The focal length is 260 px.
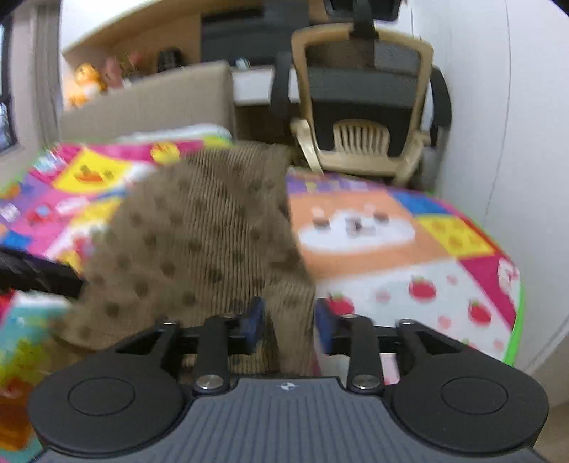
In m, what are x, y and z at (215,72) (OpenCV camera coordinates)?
(-0.363, -0.824, 1.061)

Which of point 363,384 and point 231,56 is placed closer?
point 363,384

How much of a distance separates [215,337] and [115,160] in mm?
811

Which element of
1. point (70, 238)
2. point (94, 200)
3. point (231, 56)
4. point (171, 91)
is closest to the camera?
point (70, 238)

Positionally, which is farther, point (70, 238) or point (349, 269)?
point (70, 238)

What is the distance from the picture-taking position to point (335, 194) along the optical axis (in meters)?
0.425

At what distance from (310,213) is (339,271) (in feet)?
0.424

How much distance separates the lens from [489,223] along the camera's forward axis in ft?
1.703

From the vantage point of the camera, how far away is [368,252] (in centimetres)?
29.4

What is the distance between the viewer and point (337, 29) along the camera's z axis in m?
0.592

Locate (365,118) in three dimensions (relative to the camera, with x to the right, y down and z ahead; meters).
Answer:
(0.258, -0.431, 0.823)

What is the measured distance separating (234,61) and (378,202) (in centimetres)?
143.2

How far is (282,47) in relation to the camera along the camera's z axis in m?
1.255

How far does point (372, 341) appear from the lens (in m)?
0.076

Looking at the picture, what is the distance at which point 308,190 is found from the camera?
1.436ft

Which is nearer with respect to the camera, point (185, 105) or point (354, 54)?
point (354, 54)

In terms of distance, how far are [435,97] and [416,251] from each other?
726 mm

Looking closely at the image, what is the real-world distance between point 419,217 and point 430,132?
2.027 ft

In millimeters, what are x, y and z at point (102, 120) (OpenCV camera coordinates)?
(-1190, -775, 1243)

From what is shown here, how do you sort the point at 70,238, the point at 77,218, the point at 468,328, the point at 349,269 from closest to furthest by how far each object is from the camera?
the point at 468,328, the point at 349,269, the point at 70,238, the point at 77,218

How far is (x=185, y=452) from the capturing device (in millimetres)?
34

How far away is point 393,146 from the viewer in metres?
0.834

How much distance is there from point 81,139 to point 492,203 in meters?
2.206
